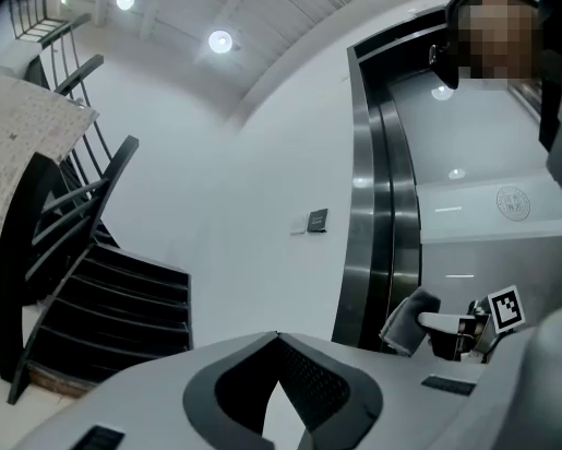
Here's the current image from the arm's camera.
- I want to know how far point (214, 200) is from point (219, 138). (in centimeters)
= 212.0
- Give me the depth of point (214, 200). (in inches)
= 83.7
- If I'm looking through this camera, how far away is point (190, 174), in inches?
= 113.0
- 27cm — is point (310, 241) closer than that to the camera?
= Nope
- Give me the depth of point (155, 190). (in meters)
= 2.442
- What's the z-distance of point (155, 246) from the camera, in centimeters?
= 233.8
